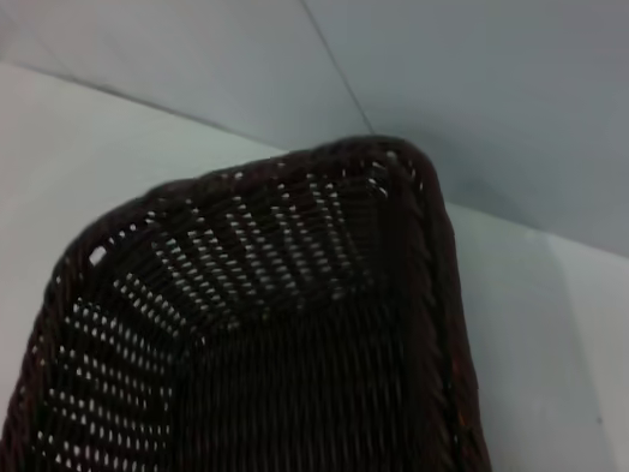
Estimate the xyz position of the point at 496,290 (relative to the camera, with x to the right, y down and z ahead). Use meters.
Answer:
(0.097, 0.029, 0.386)

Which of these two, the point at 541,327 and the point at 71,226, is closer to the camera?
the point at 541,327

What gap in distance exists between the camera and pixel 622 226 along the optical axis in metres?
0.34

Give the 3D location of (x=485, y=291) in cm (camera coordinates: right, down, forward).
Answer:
(9.2, 3.0, 38.9)

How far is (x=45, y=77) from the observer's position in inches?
27.62

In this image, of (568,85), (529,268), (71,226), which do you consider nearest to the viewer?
(568,85)

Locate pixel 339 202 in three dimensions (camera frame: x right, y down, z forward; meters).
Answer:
(0.012, -0.017, 0.367)

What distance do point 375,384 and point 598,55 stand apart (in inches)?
7.82

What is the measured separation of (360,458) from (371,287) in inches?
3.76

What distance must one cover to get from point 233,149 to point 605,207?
273 millimetres

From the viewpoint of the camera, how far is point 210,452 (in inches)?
15.44

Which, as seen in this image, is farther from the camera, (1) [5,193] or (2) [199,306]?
(1) [5,193]

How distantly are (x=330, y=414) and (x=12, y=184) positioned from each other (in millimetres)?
385

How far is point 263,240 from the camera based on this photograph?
39.3cm

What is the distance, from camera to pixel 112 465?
371mm

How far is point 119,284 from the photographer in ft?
1.31

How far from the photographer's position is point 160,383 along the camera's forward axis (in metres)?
0.42

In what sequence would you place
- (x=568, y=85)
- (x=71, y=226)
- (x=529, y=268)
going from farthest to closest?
(x=71, y=226), (x=529, y=268), (x=568, y=85)

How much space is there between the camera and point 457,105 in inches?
12.90

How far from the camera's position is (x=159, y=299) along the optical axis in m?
0.42

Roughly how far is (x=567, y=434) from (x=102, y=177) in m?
0.39

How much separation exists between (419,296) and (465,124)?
93 millimetres
